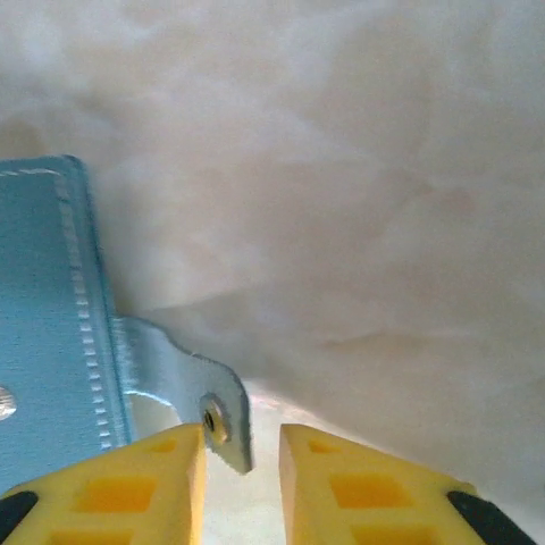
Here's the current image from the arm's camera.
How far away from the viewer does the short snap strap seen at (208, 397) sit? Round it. Approx. 10 centimetres
